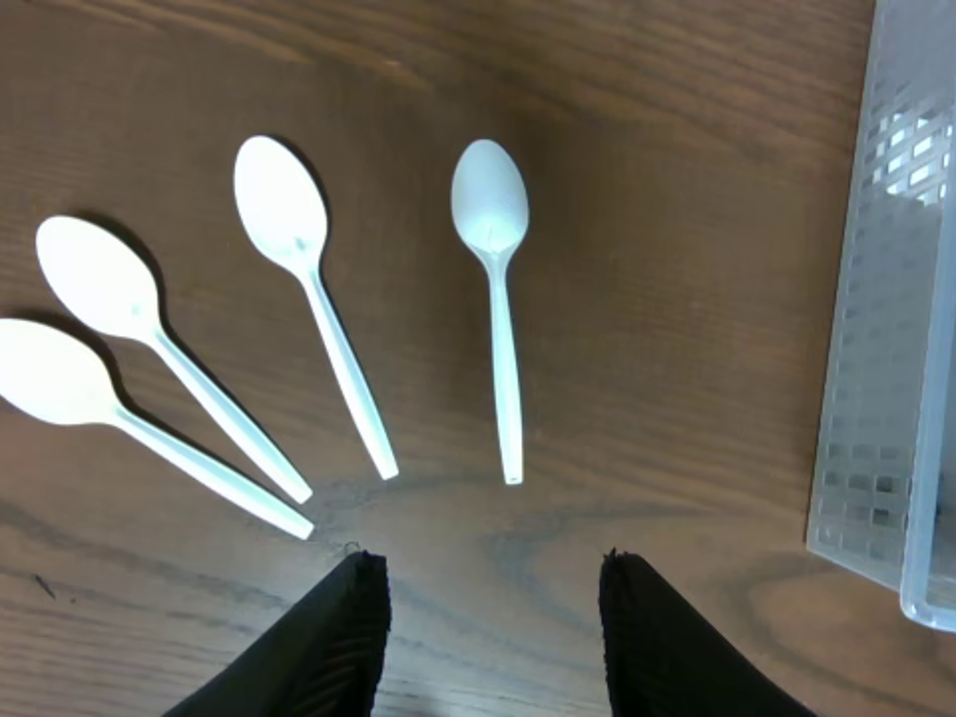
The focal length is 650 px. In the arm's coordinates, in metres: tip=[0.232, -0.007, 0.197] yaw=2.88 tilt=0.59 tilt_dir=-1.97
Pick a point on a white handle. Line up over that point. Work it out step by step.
White handle: at (210, 471)
Spot straight below the gripper: (440, 489)
Offset right in the image ~ -0.105 m
Offset up in the image ~ 0.008 m
Image right, in the arm's axes = (cos(yaw), sin(yaw)) = (cos(2.88), sin(2.88)) = (-0.966, 0.259)
Image up, in the arm's axes = (-sin(yaw), cos(yaw)) = (-0.259, -0.966)
Move = offset right * image right + offset up * image up = -0.105 * (-0.966, 0.259) + 0.008 * (-0.259, -0.966) = (0.099, -0.035) m
New position = tip + move = (0.232, -0.007) + (0.099, -0.035) = (0.331, -0.042) m
Distance to move = sqrt(0.099**2 + (-0.035)**2) = 0.105 m
Lined up before moving (within 0.02 m)? 0.105 >= 0.02, so no
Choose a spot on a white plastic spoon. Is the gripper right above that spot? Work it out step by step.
White plastic spoon: at (98, 275)
Spot straight below the gripper: (440, 489)
Offset right in the image ~ -0.158 m
Offset up in the image ~ 0.095 m
Image right, in the arm's axes = (cos(yaw), sin(yaw)) = (cos(2.88), sin(2.88)) = (-0.966, 0.259)
Image up, in the arm's axes = (-sin(yaw), cos(yaw)) = (-0.259, -0.966)
Move = offset right * image right + offset up * image up = -0.158 * (-0.966, 0.259) + 0.095 * (-0.259, -0.966) = (0.128, -0.133) m
New position = tip + move = (0.232, -0.007) + (0.128, -0.133) = (0.360, -0.140) m
Distance to move = sqrt(0.128**2 + (-0.133)**2) = 0.185 m
Lined up (within 0.02 m)? 0.185 >= 0.02, so no
